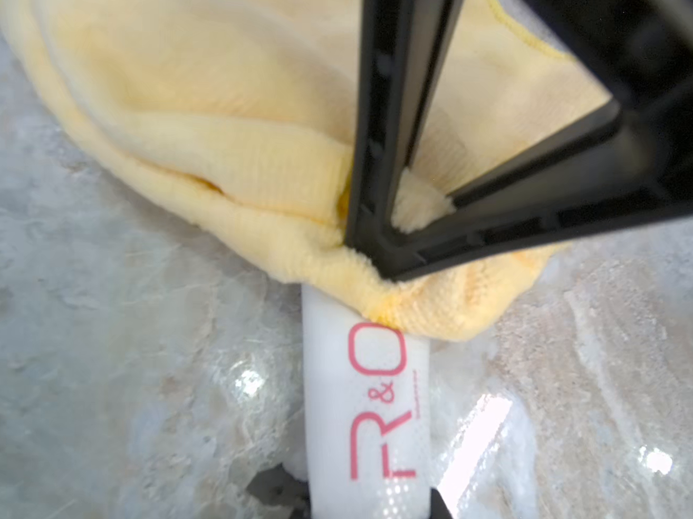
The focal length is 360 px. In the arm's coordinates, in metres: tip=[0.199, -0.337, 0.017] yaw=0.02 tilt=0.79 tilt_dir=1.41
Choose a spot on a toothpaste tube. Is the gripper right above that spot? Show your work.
Toothpaste tube: at (365, 412)
Where the gripper would land: (372, 499)
Error right in the picture ≈ -0.006 m
Error up in the picture ≈ 0.020 m
Picture right, in the arm's axes = (cos(yaw), sin(yaw)) = (cos(0.02), sin(0.02)) = (1.000, 0.020)
Picture up, in the arm's axes = (-sin(yaw), cos(yaw)) = (-0.020, 1.000)
Move = error right × picture right + error up × picture up = -0.006 × (1.000, 0.020) + 0.020 × (-0.020, 1.000) = (-0.006, 0.020) m
Target = tip + move = (0.199, -0.337) + (-0.006, 0.020) = (0.193, -0.317) m
Length of the move = √((-0.006)² + 0.020²) = 0.021 m
Lined up (within 0.02 m)? 0.021 ≥ 0.02, so no
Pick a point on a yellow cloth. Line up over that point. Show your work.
Yellow cloth: at (212, 106)
Where the gripper would land: (372, 499)
Error right in the picture ≈ -0.045 m
Error up in the picture ≈ 0.092 m
Picture right, in the arm's axes = (cos(yaw), sin(yaw)) = (cos(0.02), sin(0.02)) = (1.000, 0.020)
Picture up, in the arm's axes = (-sin(yaw), cos(yaw)) = (-0.020, 1.000)
Move = error right × picture right + error up × picture up = -0.045 × (1.000, 0.020) + 0.092 × (-0.020, 1.000) = (-0.047, 0.091) m
Target = tip + move = (0.199, -0.337) + (-0.047, 0.091) = (0.152, -0.246) m
Length of the move = √((-0.047)² + 0.091²) = 0.102 m
Lined up before moving (within 0.02 m)? 0.102 ≥ 0.02, so no
